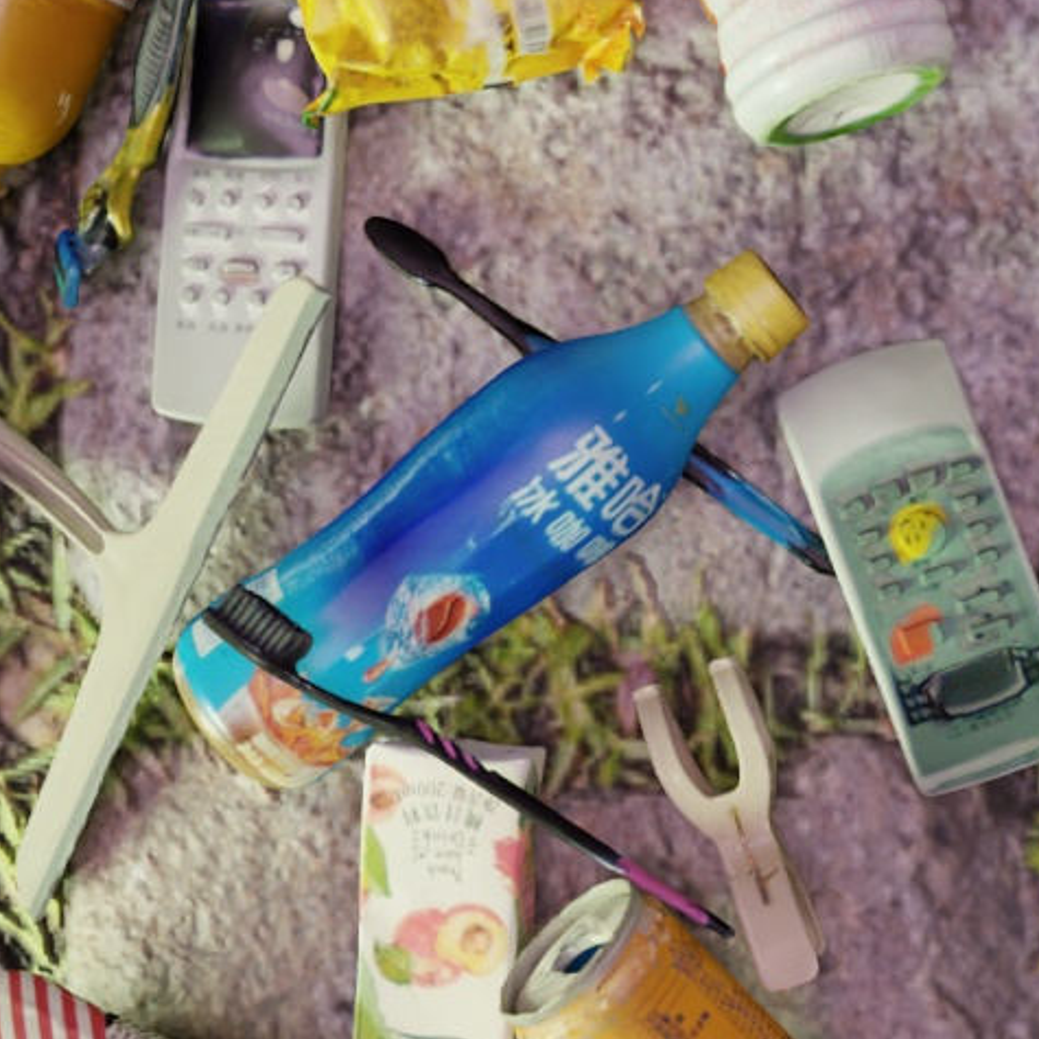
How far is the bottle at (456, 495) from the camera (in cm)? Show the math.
Edge pixels: (208, 742), (780, 282)
Real span across the view ≈ 22.3 cm
Span in pixels = √((780 - 208)² + (742 - 282)²) = 734 px
Focal length ≈ 2010 px
Depth = focal length · real span / span in pixels = 2010 · 22.3 / 734 = 61.1 cm
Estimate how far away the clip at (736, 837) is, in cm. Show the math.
Edge pixels: (710, 662), (816, 977)
Real span across the view ≈ 10.2 cm
Span in pixels = √((816 - 710)² + (977 - 662)²) = 332 px
Depth = focal length · real span / span in pixels = 2010 · 10.2 / 332 = 61.8 cm
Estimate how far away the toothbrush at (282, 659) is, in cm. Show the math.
Edge pixels: (224, 591), (713, 934)
Real span across the view ≈ 17.7 cm
Span in pixels = √((713 - 224)² + (934 - 591)²) = 597 px
Depth = focal length · real span / span in pixels = 2010 · 17.7 / 597 = 59.6 cm
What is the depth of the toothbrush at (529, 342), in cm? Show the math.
Edge pixels: (368, 220), (831, 567)
Real span across the view ≈ 18.4 cm
Span in pixels = √((831 - 368)² + (567 - 220)²) = 579 px
Depth = focal length · real span / span in pixels = 2010 · 18.4 / 579 = 63.9 cm
